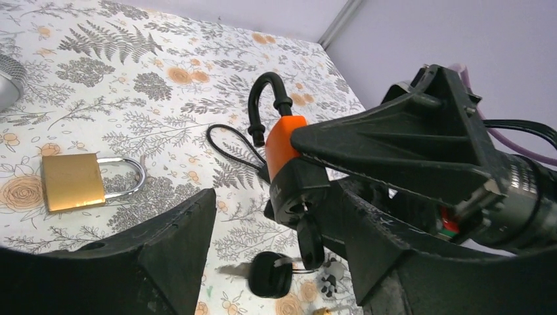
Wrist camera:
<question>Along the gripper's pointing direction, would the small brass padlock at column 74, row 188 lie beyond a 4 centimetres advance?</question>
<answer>yes</answer>
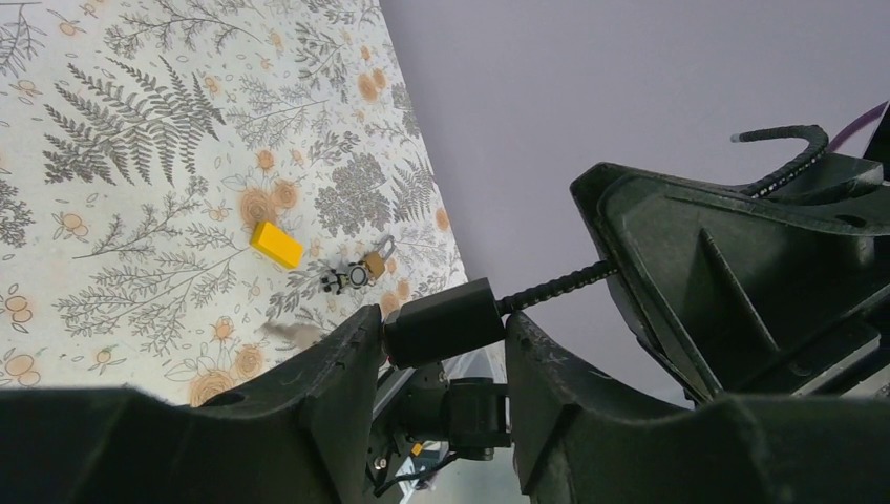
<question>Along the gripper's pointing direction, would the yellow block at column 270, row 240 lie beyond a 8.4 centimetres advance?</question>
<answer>yes</answer>
